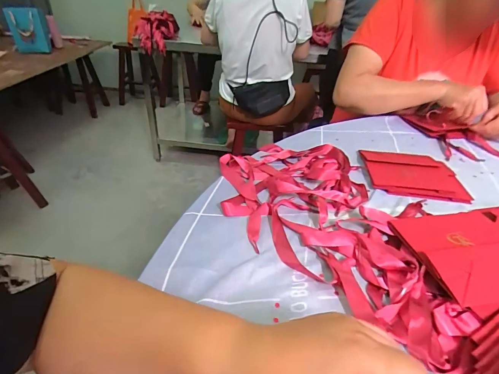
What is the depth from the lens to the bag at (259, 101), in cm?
136.0
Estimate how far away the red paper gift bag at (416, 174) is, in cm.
55.9
